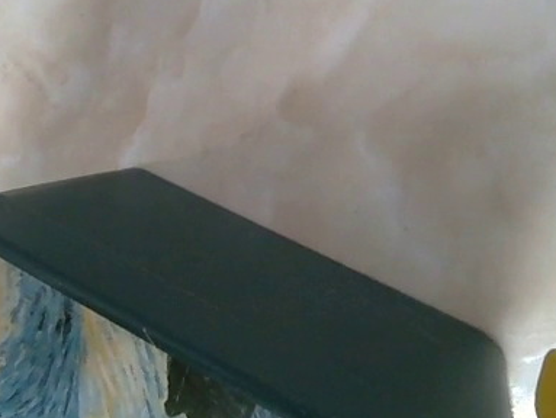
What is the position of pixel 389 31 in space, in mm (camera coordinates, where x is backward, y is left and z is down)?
(-142, -28, -45)

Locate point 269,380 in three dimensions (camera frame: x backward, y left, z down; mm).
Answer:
(-86, 1, 25)

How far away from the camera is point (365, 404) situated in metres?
0.091

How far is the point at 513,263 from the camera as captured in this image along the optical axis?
0.143 m

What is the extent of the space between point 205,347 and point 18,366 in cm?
3.9

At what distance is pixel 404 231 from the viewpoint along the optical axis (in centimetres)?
15.0

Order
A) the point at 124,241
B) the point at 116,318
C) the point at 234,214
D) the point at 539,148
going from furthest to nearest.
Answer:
the point at 234,214 > the point at 539,148 > the point at 124,241 > the point at 116,318

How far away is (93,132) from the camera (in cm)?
17.3

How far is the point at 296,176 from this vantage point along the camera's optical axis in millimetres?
156

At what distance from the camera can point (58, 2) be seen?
169 mm

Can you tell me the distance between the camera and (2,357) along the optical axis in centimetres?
10.2

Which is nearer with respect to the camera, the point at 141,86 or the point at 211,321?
the point at 211,321

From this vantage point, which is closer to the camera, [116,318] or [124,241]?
[116,318]

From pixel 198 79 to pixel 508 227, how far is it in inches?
3.57

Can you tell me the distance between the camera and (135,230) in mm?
122

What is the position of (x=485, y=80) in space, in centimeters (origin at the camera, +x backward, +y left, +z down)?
(-13.7, -5.0, -3.1)

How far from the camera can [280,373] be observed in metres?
0.089

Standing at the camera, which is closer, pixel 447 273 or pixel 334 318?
pixel 334 318

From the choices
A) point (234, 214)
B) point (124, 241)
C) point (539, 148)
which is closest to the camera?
point (124, 241)

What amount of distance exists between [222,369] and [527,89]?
0.098m

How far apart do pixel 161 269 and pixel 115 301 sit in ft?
0.059

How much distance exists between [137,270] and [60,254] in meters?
0.014

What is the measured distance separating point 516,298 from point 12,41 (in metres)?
0.166
